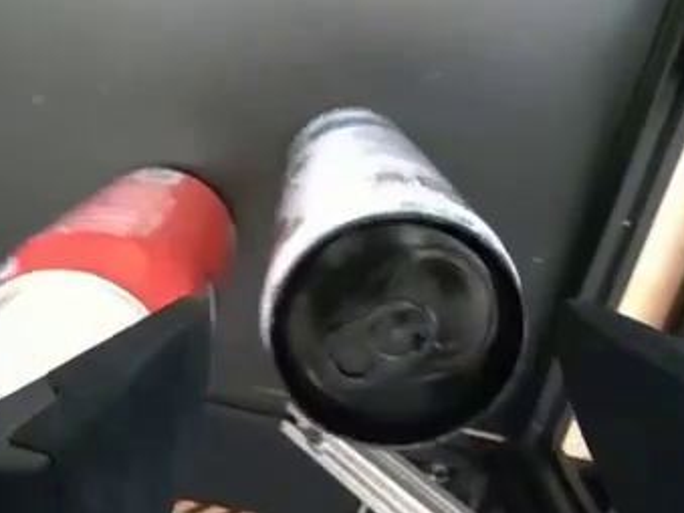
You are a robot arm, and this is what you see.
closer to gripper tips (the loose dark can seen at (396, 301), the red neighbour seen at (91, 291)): the loose dark can
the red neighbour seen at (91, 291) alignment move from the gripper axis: left by 7.0 cm, down by 2.5 cm
